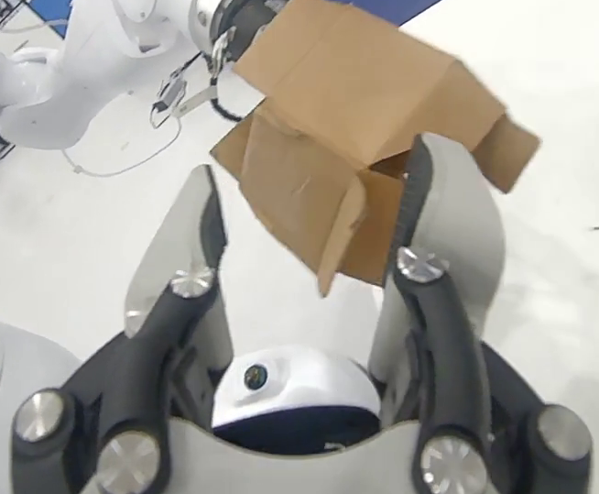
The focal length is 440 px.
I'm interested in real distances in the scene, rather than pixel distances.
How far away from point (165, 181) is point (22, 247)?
4.676 ft

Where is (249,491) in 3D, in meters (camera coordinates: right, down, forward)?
(-0.006, 0.032, 0.063)

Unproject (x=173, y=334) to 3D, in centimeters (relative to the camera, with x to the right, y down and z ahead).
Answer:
(-2.2, 1.6, 8.2)

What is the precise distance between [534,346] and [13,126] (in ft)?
1.86

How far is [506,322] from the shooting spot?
38.4 centimetres

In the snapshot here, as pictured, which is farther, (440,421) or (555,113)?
(555,113)

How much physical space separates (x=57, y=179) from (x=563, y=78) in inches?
150.96

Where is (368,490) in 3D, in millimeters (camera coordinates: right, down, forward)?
(9, 31, 63)

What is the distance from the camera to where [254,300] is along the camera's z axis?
0.59 meters

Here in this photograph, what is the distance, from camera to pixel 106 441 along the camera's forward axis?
6.9 centimetres

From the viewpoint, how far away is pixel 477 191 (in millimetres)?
99

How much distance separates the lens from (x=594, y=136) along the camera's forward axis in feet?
1.38

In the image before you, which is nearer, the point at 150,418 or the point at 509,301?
the point at 150,418

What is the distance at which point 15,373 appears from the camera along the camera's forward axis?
391mm

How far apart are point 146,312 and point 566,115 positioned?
496 millimetres

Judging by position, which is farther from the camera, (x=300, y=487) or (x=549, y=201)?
(x=549, y=201)

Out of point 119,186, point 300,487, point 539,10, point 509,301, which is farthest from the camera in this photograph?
point 119,186

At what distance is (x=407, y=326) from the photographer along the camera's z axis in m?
0.09

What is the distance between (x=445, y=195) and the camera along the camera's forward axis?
0.10 meters

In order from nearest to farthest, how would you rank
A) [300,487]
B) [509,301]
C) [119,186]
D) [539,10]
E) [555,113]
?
[300,487] → [509,301] → [555,113] → [539,10] → [119,186]

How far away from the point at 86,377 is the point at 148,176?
2.75 meters

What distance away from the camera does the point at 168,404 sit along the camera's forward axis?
75 millimetres

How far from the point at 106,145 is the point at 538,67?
3416mm
